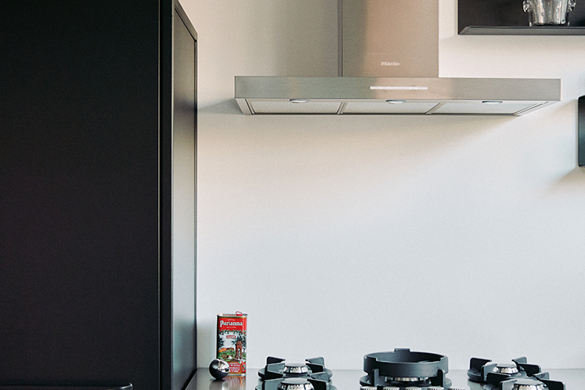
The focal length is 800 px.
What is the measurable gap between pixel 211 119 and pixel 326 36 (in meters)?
0.48

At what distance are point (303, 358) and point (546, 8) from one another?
140 centimetres

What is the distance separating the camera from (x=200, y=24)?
267 centimetres

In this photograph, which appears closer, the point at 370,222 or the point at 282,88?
the point at 282,88

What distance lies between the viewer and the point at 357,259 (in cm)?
268

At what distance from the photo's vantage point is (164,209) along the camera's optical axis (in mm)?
2119

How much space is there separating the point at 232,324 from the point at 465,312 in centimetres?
79

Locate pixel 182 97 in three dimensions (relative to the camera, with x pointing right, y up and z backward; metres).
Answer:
(-0.32, 0.28, -2.32)

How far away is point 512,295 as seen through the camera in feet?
8.82

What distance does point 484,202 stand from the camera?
2.68m

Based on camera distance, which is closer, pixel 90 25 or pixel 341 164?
pixel 90 25

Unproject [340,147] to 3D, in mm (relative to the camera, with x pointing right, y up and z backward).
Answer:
(161, 160, -2671)

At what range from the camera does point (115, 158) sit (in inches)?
82.8

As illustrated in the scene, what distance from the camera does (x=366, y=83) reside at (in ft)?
7.13

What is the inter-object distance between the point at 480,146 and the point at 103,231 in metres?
1.29

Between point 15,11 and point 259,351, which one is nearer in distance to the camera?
point 15,11

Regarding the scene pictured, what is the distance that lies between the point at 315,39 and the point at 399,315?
970mm

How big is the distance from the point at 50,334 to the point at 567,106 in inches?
70.4

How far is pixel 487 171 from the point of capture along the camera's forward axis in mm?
2679

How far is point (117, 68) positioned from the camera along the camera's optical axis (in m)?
2.10

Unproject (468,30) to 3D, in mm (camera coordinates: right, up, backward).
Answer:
(583, 546, -2618)
